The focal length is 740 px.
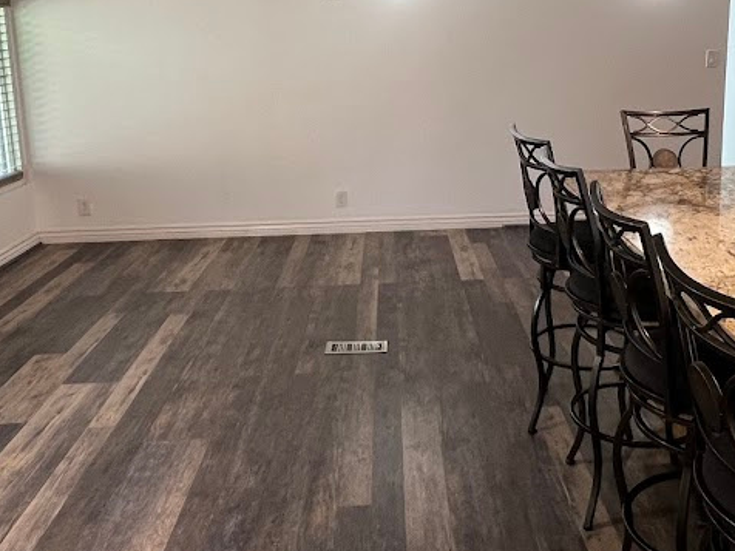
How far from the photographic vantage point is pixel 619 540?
2.30 m

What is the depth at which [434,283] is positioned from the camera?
177 inches

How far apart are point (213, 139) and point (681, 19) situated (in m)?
3.49

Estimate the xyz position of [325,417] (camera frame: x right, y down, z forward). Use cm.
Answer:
(-15, 55, 312)

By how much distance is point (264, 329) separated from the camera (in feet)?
13.1

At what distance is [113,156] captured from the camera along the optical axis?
5.50 meters

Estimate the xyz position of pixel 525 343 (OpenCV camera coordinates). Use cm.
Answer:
(78, 32, 363)

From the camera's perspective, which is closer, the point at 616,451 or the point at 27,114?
the point at 616,451

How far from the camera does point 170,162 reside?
18.0 ft

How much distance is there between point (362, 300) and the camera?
4.30 m

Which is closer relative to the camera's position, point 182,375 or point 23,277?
point 182,375

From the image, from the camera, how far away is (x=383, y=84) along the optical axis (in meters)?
5.22

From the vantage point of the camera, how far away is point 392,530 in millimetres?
2462

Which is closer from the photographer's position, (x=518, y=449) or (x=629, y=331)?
(x=629, y=331)

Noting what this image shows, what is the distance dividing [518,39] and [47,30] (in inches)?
129

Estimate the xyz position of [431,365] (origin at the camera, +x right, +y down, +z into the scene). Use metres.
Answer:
(0.31, 0.39, 3.48)

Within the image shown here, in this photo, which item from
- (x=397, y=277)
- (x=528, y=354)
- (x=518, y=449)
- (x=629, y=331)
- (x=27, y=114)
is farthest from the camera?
(x=27, y=114)

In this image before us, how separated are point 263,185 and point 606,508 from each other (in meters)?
3.72

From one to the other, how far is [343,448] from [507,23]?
3396mm

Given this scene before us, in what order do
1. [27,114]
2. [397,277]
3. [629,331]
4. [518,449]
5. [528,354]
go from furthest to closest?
[27,114]
[397,277]
[528,354]
[518,449]
[629,331]

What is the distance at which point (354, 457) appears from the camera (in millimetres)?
2847

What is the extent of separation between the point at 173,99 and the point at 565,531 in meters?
4.10

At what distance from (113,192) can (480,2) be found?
298 centimetres
